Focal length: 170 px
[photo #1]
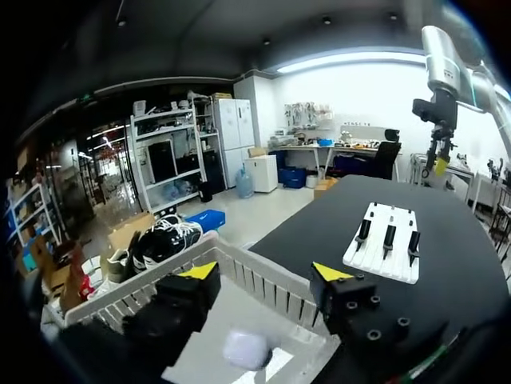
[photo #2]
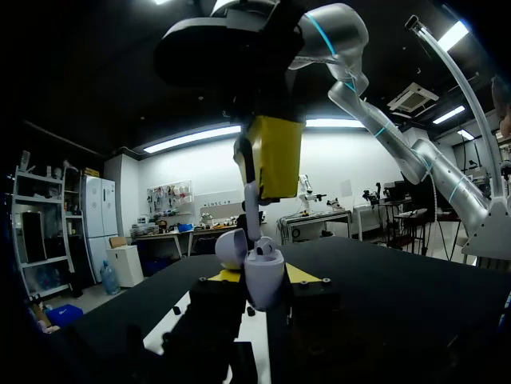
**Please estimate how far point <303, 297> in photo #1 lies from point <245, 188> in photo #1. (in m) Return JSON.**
{"answer_m": 2.73}

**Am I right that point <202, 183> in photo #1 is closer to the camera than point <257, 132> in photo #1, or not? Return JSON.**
{"answer": true}

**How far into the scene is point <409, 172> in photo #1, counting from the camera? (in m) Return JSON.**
{"answer_m": 2.12}

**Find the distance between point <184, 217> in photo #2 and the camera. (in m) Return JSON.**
{"answer_m": 3.01}

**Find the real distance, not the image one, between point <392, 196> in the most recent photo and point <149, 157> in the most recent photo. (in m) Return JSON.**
{"answer_m": 5.11}

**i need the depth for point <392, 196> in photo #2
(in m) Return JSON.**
{"answer_m": 2.35}

